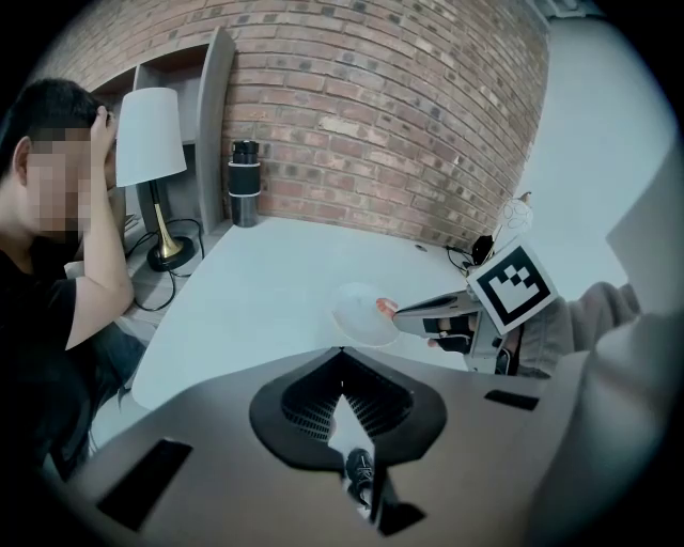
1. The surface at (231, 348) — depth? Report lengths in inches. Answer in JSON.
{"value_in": 7.5}
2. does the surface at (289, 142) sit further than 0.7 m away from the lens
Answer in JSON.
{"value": false}
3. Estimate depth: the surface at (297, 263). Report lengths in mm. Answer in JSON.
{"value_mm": 380}
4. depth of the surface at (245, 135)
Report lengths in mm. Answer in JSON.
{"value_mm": 365}
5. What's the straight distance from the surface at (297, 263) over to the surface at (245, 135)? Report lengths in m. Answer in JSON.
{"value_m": 0.443}
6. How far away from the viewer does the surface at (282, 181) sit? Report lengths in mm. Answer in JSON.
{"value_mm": 481}
